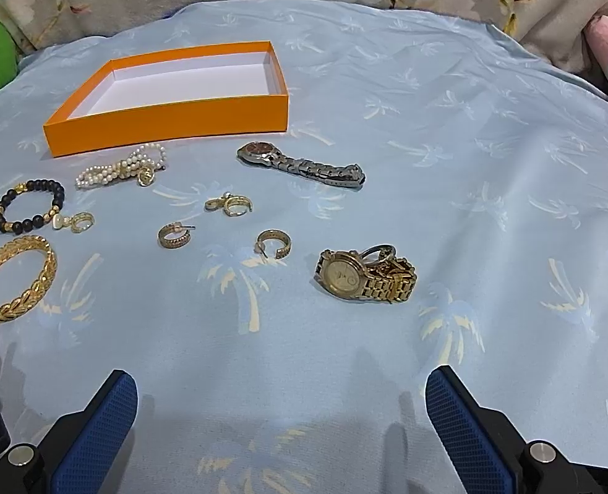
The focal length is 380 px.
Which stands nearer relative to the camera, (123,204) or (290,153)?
(123,204)

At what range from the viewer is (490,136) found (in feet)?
1.068

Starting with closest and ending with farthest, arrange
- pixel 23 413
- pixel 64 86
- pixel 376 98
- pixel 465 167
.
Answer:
pixel 23 413, pixel 465 167, pixel 376 98, pixel 64 86

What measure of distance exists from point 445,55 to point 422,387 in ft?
1.549

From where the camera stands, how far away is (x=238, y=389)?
0.138m

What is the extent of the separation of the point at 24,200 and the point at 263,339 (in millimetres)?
220

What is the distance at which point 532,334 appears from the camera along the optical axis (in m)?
0.158

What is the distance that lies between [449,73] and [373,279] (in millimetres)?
375

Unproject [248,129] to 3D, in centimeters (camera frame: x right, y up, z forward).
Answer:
(-4.3, 9.4, 29.4)

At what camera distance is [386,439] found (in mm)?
124

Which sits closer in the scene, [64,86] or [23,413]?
[23,413]

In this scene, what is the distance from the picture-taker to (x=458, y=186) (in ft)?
0.820

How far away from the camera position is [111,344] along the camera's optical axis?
149mm

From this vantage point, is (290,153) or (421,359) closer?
(421,359)

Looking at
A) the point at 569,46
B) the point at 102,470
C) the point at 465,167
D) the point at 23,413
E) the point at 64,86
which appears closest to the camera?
the point at 102,470

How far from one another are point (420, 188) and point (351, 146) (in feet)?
0.226

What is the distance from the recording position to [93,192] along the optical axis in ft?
0.770

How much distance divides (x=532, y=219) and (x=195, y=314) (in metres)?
0.220

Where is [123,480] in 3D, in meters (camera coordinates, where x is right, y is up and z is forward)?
(-0.063, -0.082, 0.106)

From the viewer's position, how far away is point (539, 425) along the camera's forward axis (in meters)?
0.125

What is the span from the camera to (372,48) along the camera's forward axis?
473 mm

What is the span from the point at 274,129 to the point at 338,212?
11.3 cm

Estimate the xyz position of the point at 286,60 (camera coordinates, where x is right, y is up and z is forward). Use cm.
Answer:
(-2.0, 23.7, 44.7)
